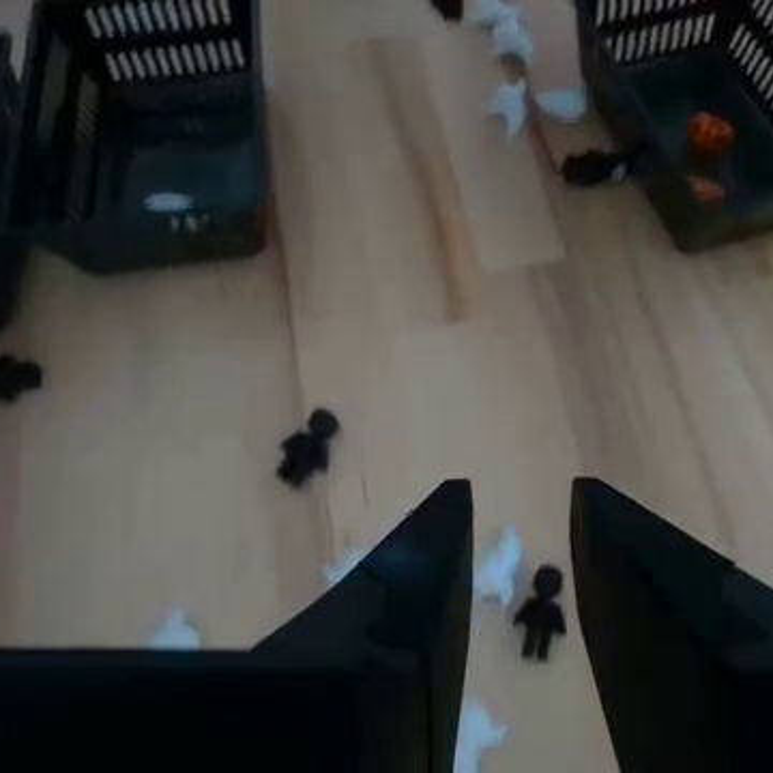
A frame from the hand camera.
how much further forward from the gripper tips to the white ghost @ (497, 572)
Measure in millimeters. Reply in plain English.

The gripper's remaining advance to be level with the white ghost @ (497, 572) is 133 millimeters.

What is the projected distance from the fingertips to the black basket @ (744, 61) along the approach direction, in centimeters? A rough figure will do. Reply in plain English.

Along the gripper's pointing direction, the black basket @ (744, 61) lies ahead of the fingertips by 33 centimeters.

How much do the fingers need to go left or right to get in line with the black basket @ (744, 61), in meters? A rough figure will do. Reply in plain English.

Compared with the fingertips, the black basket @ (744, 61) sits off to the side by 0.15 meters to the right.

